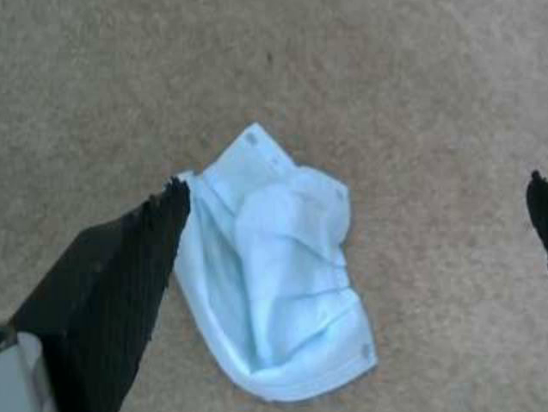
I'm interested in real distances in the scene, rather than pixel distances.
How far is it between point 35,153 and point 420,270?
0.701 ft

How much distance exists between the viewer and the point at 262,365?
20.6cm

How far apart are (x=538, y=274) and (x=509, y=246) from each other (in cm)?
2.2

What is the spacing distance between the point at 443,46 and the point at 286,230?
163 mm

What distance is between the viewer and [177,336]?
22.1cm

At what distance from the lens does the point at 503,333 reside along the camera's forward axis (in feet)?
0.754

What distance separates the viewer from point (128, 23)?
0.836 ft

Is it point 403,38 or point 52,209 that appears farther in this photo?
point 403,38

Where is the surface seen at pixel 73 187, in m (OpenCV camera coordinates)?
(-0.101, -0.007, 0.228)

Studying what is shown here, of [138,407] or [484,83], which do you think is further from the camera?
[484,83]

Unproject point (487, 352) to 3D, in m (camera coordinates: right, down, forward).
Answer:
(0.122, 0.063, 0.226)

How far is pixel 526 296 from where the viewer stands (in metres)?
0.237

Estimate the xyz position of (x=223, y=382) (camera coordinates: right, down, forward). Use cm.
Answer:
(-2.5, 6.6, 21.7)

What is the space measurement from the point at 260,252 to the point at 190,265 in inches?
1.33

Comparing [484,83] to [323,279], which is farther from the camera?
[484,83]

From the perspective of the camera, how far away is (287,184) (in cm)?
22.9

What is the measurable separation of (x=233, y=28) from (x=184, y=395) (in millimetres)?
163

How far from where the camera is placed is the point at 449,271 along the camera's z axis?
242mm

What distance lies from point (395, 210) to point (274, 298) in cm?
9.1

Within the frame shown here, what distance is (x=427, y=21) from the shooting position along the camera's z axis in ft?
0.950

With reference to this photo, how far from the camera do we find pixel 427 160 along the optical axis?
0.863 ft
